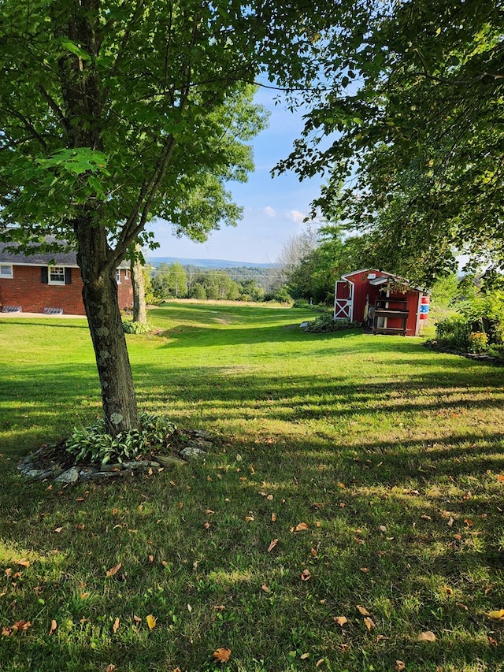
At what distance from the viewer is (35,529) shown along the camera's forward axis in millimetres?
3229

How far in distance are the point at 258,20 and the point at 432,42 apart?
67.6 inches

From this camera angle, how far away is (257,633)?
7.32 ft

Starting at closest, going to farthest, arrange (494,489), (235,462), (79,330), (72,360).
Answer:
(494,489) < (235,462) < (72,360) < (79,330)

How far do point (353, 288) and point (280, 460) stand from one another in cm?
1885

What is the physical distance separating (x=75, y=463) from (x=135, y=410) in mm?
877

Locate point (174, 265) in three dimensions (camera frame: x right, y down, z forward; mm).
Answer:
(-16110, -14720, 78188)

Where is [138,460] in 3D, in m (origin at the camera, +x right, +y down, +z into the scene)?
(-1.32, 1.46, 4.41)

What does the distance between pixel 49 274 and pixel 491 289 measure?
74.6ft

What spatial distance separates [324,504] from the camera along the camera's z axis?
142 inches

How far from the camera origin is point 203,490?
391 cm

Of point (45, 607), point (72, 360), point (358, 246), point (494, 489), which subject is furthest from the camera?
point (72, 360)

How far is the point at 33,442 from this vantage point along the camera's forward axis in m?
5.23

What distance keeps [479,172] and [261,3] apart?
3.67 metres

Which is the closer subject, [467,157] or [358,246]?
[467,157]

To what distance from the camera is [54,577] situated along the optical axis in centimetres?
268

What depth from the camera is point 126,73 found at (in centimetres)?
368

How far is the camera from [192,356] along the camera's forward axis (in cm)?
1467

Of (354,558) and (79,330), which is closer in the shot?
(354,558)

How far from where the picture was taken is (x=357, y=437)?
5359mm

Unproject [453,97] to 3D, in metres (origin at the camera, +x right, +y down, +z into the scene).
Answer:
(2.26, -2.68, 4.23)

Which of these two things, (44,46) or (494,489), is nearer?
(44,46)

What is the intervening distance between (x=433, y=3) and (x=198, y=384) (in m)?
7.59
